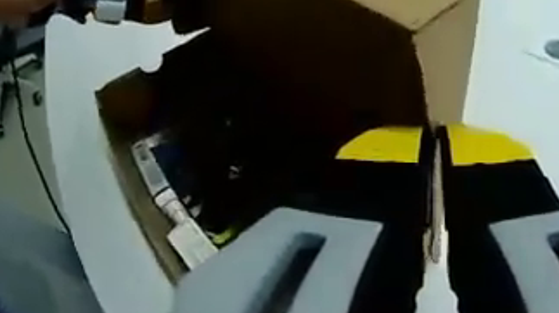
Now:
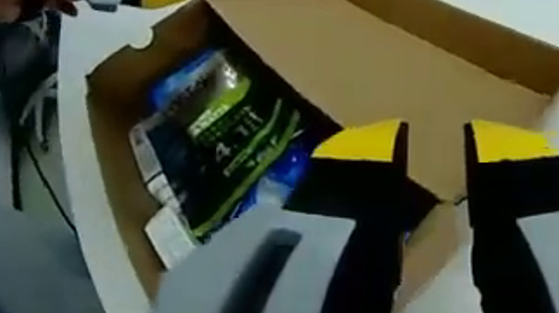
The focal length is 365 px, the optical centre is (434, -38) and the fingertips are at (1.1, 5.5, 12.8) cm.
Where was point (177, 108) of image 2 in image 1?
[183, 129]
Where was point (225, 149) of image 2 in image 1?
[237, 170]
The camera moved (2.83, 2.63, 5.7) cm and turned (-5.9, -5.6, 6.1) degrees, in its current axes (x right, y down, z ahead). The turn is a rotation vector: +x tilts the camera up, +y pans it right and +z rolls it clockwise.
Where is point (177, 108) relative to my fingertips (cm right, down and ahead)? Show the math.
Match in image 1: (183, 129)
Lens distortion: too large to triangulate
Estimated depth ≈ 23.6 cm
Right of the camera ≈ -21.9 cm
Down from the camera ≈ 12.4 cm
Offset = (right, down, depth) - fingertips = (-21.9, 12.4, 23.6) - (1.1, 5.5, 12.8) = (-23.0, 6.9, 10.8) cm
Between the fingers? no
